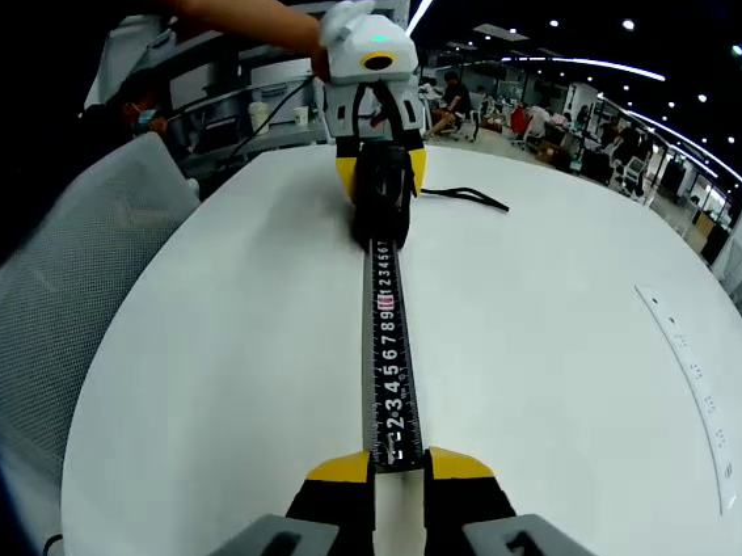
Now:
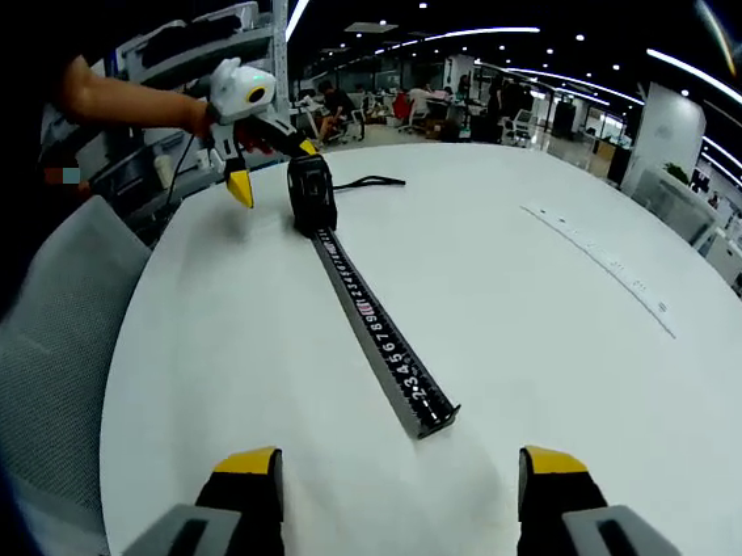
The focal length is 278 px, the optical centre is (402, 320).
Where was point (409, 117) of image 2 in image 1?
[525, 133]
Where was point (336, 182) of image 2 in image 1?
[428, 184]
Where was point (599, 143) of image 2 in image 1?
[700, 214]
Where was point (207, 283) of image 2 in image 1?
[233, 266]
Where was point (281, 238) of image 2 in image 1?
[335, 234]
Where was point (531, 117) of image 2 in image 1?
[642, 167]
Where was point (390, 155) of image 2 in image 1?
[496, 168]
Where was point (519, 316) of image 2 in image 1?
[584, 451]
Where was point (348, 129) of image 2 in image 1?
[461, 127]
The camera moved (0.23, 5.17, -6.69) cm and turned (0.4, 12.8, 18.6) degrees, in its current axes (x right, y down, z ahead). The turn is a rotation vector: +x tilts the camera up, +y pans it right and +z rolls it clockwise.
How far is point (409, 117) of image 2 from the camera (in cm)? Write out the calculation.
In image 1: (525, 133)
Lens distortion: too large to triangulate
Estimated depth ≈ 399.2 cm
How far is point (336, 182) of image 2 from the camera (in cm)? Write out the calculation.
In image 1: (428, 184)
Lens distortion: too large to triangulate
Estimated depth ≈ 42.3 cm
